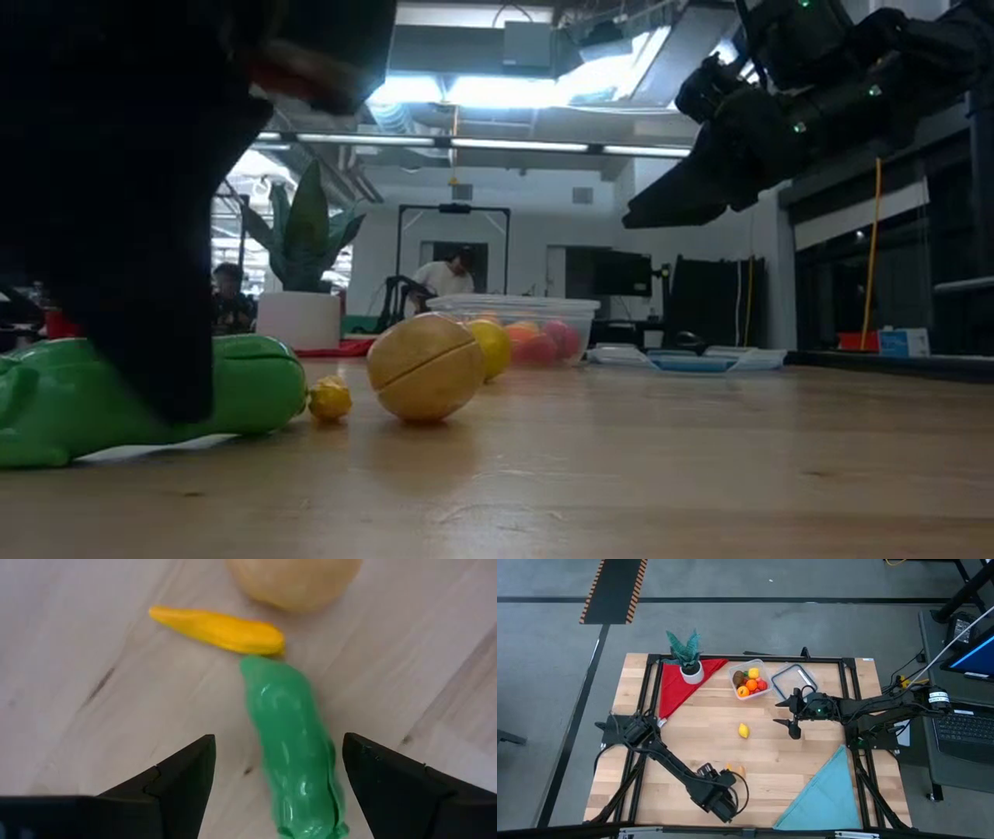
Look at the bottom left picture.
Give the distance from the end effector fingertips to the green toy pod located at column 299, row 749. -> I'd put it at 1.6 cm.
